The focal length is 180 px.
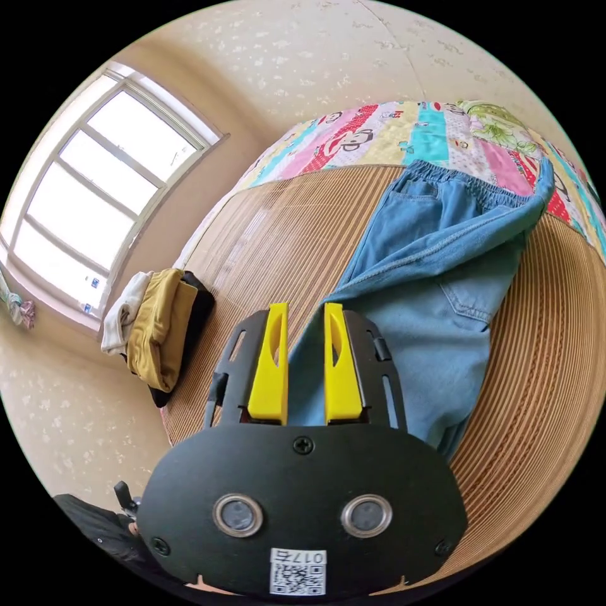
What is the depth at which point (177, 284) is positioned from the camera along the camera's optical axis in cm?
29.6

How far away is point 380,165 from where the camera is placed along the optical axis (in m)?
0.27

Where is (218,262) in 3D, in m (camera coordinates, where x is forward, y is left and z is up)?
(0.444, 0.235, 0.133)

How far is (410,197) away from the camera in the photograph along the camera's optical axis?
0.652ft

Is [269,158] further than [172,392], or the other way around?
[269,158]

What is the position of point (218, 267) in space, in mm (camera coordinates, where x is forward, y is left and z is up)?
(432, 230, 115)

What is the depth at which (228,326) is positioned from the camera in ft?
1.03

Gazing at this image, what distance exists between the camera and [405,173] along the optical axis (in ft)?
0.70

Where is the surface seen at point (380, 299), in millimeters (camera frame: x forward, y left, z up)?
(177, -82, 12)

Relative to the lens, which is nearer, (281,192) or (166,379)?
(166,379)

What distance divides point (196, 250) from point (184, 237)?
72.2 cm

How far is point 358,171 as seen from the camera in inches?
11.78

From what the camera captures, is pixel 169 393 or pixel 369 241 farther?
pixel 169 393

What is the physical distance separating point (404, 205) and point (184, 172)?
1502 mm

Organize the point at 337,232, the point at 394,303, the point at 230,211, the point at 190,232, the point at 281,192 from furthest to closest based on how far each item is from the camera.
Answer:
the point at 190,232 > the point at 230,211 > the point at 281,192 > the point at 337,232 > the point at 394,303

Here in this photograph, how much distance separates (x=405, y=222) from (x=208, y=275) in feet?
1.56

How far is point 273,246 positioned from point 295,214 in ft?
0.28

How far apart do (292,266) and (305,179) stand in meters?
0.29

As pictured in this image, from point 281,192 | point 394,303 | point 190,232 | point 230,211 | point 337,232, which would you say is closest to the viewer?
point 394,303

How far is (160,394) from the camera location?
1.013 feet

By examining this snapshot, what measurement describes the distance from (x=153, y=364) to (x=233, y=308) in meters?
0.20

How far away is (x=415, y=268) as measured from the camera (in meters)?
0.15

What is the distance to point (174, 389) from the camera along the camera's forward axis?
33.7 centimetres
